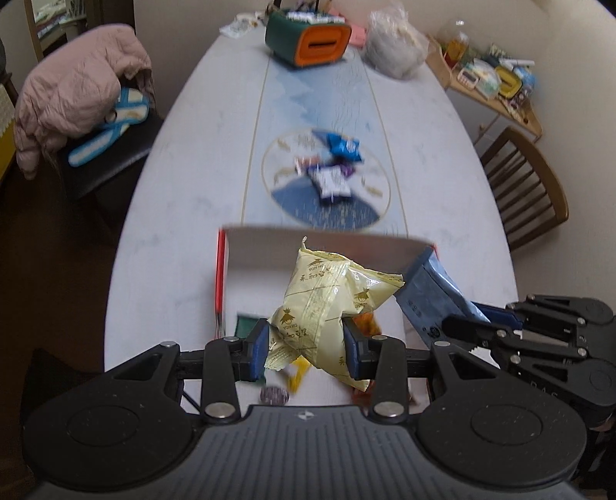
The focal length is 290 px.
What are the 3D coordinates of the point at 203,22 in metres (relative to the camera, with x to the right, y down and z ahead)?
(-0.428, -0.990, 0.863)

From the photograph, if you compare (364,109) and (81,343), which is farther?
(81,343)

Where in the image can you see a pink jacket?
[77, 89]

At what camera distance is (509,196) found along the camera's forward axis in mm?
1033

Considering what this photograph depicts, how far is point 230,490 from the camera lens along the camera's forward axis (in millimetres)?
37

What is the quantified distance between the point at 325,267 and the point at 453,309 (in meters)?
0.116

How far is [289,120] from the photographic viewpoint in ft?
1.867

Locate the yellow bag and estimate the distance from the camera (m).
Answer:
[327,295], 0.141 m

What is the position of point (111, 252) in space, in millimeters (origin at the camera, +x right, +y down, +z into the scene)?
(-870, -17, 1095)

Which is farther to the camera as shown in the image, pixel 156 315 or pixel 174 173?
pixel 174 173

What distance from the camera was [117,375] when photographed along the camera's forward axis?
0.069 metres

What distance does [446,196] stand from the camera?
0.582m

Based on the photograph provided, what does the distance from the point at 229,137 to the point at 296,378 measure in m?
0.442

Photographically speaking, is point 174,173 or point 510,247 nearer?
point 174,173

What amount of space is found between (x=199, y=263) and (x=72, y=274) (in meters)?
1.107

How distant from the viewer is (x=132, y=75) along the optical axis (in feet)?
2.594

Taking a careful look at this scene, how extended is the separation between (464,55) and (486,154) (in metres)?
0.453

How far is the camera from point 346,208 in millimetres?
503

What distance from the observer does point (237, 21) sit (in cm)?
73.9
